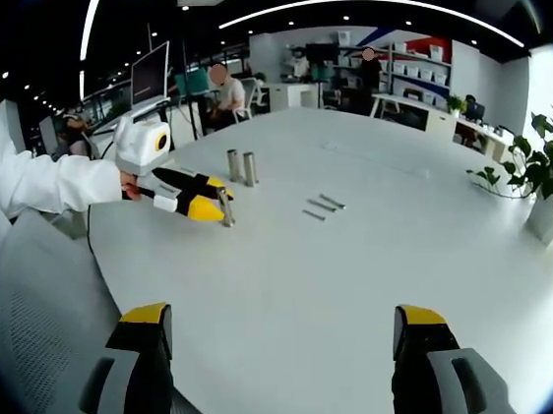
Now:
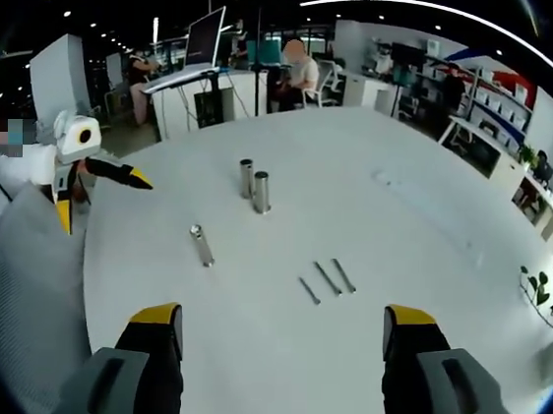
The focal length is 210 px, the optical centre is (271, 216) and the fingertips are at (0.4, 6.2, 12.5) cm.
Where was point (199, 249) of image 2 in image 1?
[223, 211]
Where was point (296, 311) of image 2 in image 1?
[308, 229]
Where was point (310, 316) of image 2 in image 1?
[319, 229]
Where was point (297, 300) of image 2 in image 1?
[306, 222]
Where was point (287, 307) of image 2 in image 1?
[303, 227]
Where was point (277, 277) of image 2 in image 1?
[286, 215]
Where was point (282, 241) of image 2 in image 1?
[278, 196]
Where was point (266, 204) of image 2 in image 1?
[254, 178]
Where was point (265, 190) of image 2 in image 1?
[252, 167]
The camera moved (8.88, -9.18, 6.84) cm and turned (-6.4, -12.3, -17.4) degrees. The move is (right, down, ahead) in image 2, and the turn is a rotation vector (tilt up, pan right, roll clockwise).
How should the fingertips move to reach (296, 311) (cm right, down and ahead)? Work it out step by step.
In image 1: (308, 229)
Lens distortion: too large to triangulate
Depth ≈ 21.0 cm
Right of the camera ≈ 2.7 cm
Down from the camera ≈ 10.3 cm
Offset = (right, down, depth) - fingertips = (2.7, 10.3, 21.0) - (0.4, 6.2, 12.5) = (2.3, 4.1, 8.5) cm
Is that point where the fingertips would close? no
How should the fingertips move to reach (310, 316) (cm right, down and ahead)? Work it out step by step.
In image 1: (319, 229)
Lens distortion: too large to triangulate
Depth ≈ 20.6 cm
Right of the camera ≈ 4.2 cm
Down from the camera ≈ 10.8 cm
Offset = (right, down, depth) - fingertips = (4.2, 10.8, 20.6) - (0.4, 6.2, 12.5) = (3.8, 4.6, 8.1) cm
Is that point where the fingertips would close? no
